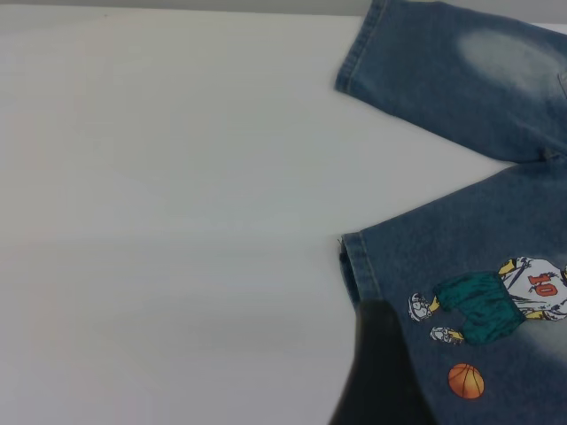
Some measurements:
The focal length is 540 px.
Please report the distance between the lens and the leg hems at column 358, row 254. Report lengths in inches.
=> 19.3 in
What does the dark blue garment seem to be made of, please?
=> It seems to be made of denim fabric.
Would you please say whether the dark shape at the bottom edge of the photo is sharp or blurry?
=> The dark shape at the bottom edge is very blurry and out of focus.
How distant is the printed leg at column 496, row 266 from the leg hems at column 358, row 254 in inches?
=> 4.8 in
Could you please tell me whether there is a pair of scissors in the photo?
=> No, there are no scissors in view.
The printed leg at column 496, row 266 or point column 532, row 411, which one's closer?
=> point column 532, row 411
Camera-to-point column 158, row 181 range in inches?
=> 21.2 in
